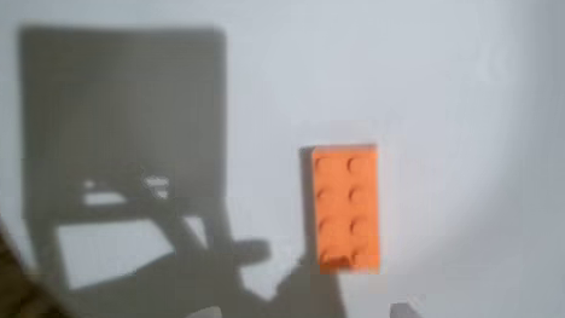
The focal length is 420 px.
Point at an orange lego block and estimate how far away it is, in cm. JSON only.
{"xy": [345, 208], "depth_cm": 11.7}
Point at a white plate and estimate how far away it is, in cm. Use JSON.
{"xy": [490, 30], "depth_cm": 12.1}
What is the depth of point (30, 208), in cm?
12.3
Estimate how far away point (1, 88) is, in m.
0.123
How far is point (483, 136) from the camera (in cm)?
12.3
